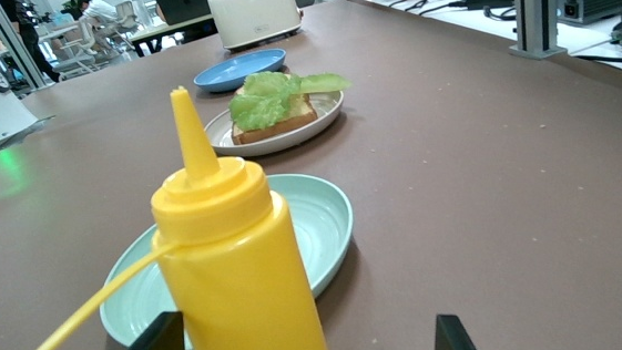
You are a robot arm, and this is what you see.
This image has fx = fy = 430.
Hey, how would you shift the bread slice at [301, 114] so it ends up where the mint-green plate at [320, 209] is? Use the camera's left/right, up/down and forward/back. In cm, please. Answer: right 3.6 cm; down 10.6 cm; back 19.4 cm
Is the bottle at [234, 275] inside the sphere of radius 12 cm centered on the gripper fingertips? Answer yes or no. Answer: yes
